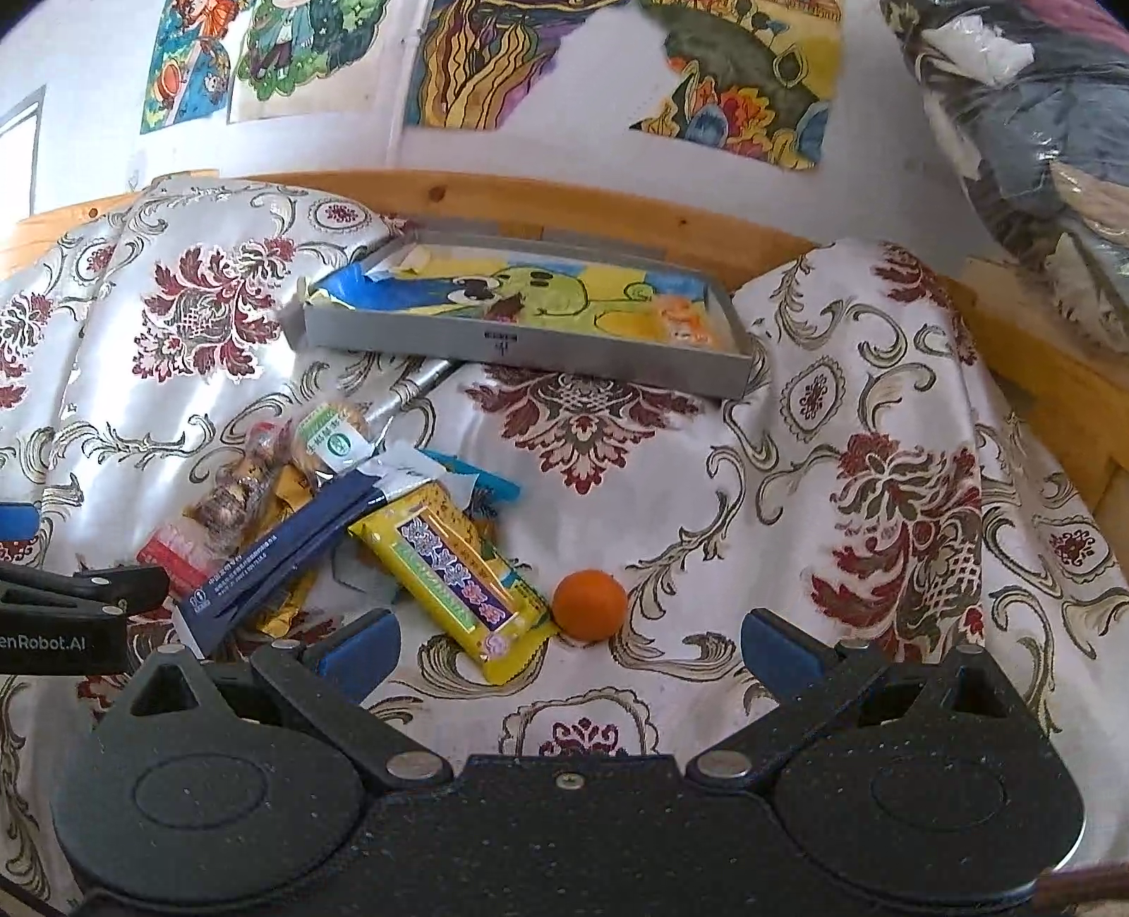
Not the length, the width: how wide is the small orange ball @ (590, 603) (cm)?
Best guess: 3.7 cm.

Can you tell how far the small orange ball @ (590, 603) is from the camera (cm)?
Roughly 24.3 cm from the viewpoint.

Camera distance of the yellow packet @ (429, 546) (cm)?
25.1 cm or so.

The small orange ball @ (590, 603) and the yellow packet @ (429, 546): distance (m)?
I'd say 0.083 m.

